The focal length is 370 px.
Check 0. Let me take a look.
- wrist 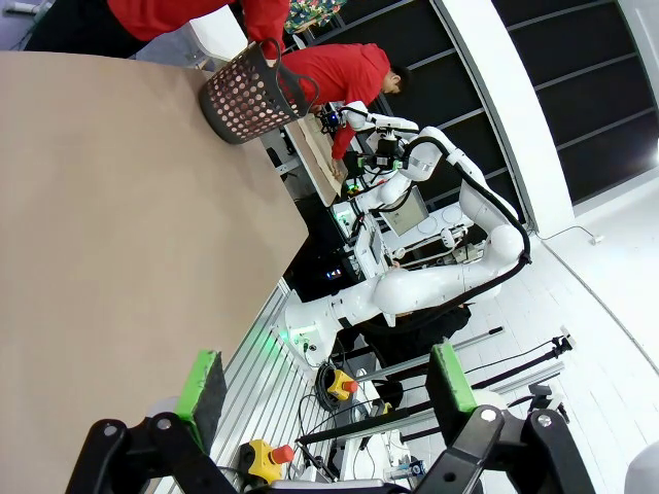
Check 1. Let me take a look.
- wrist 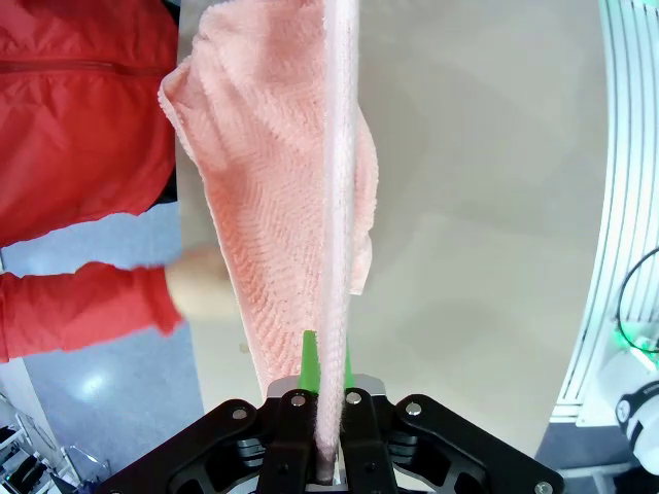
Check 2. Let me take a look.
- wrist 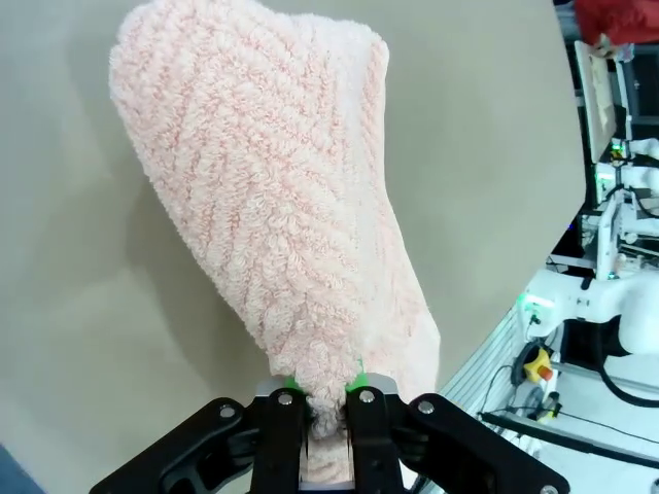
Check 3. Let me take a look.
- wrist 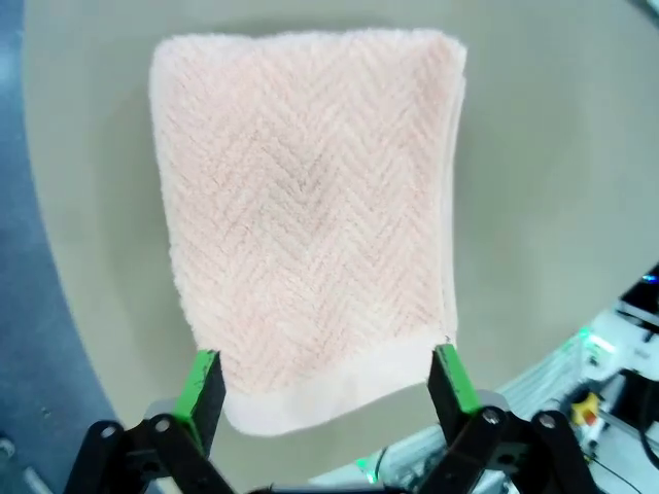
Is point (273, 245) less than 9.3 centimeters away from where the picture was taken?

No

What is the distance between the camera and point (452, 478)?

About 7 centimeters from the camera.

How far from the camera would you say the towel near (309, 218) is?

Somewhere near 24 centimeters.

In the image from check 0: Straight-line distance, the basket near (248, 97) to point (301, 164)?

Best guess: 130 centimeters.

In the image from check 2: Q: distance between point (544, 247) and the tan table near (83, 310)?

I'd say 72 centimeters.

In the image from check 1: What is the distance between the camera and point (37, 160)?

Close to 31 centimeters.

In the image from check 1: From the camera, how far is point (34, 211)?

34 centimeters, roughly.

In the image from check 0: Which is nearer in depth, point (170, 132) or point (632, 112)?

point (170, 132)

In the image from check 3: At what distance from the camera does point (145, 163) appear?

Estimated at 22 centimeters.

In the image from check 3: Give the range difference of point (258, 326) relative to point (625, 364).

About -46 centimeters.

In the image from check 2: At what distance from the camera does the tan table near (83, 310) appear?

I'd say 18 centimeters.

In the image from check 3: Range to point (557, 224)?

42 centimeters, roughly.

